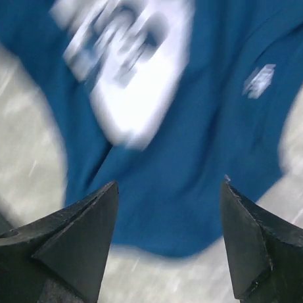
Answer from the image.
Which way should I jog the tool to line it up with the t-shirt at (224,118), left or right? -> Right
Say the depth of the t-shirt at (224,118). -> 27.5 cm
